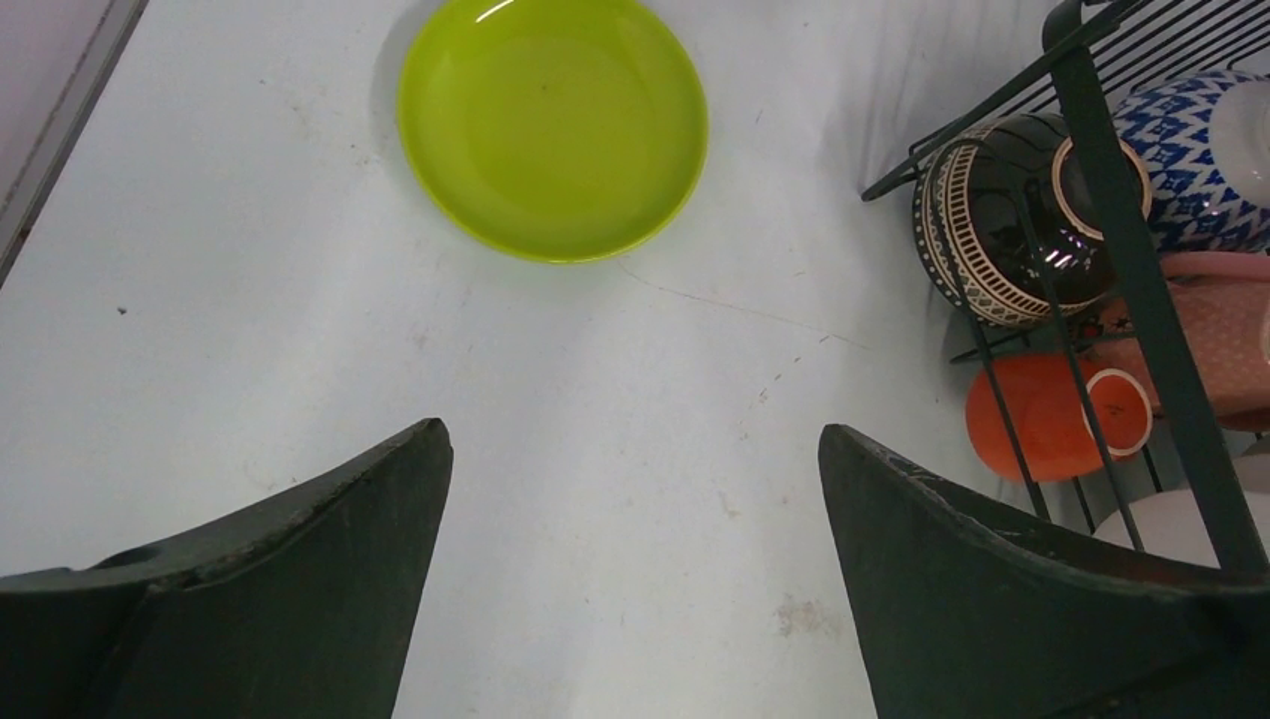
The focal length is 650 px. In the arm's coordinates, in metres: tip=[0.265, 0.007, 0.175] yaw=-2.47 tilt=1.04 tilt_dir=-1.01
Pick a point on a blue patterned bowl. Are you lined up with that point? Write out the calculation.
Blue patterned bowl: pixel (1192, 123)
Where the gripper would land if lowered vertically: (571, 447)
Error right in the image ≈ 0.314 m
Error up in the image ≈ 0.165 m
Image right, in the arm's axes = (cos(yaw), sin(yaw)) = (cos(-2.47), sin(-2.47)) = (-0.783, -0.622)
Image up, in the arm's axes = (-sin(yaw), cos(yaw)) = (0.622, -0.783)
Move = error right × image right + error up × image up = 0.314 × (-0.783, -0.622) + 0.165 × (0.622, -0.783) = (-0.143, -0.325) m
New position = tip + move = (0.265, 0.007) + (-0.143, -0.325) = (0.122, -0.318) m
Distance to move = √((-0.143)² + (-0.325)²) = 0.355 m
Lined up (within 0.02 m)? 0.355 ≥ 0.02, so no
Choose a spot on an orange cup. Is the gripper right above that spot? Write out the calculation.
Orange cup: pixel (1034, 375)
Where the gripper would land if lowered vertically: (571, 447)
Error right in the image ≈ 0.212 m
Error up in the image ≈ 0.032 m
Image right, in the arm's axes = (cos(yaw), sin(yaw)) = (cos(-2.47), sin(-2.47)) = (-0.783, -0.622)
Image up, in the arm's axes = (-sin(yaw), cos(yaw)) = (0.622, -0.783)
Move = error right × image right + error up × image up = 0.212 × (-0.783, -0.622) + 0.032 × (0.622, -0.783) = (-0.146, -0.157) m
New position = tip + move = (0.265, 0.007) + (-0.146, -0.157) = (0.119, -0.150) m
Distance to move = √((-0.146)² + (-0.157)²) = 0.214 m
Lined up (within 0.02 m)? 0.214 ≥ 0.02, so no
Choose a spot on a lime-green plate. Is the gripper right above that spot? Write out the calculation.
Lime-green plate: pixel (553, 98)
Where the gripper would land if lowered vertically: (571, 447)
Error right in the image ≈ -0.012 m
Error up in the image ≈ 0.177 m
Image right, in the arm's axes = (cos(yaw), sin(yaw)) = (cos(-2.47), sin(-2.47)) = (-0.783, -0.622)
Image up, in the arm's axes = (-sin(yaw), cos(yaw)) = (0.622, -0.783)
Move = error right × image right + error up × image up = -0.012 × (-0.783, -0.622) + 0.177 × (0.622, -0.783) = (0.119, -0.131) m
New position = tip + move = (0.265, 0.007) + (0.119, -0.131) = (0.384, -0.124) m
Distance to move = √(0.119² + (-0.131)²) = 0.177 m
Lined up (within 0.02 m)? 0.177 ≥ 0.02, so no
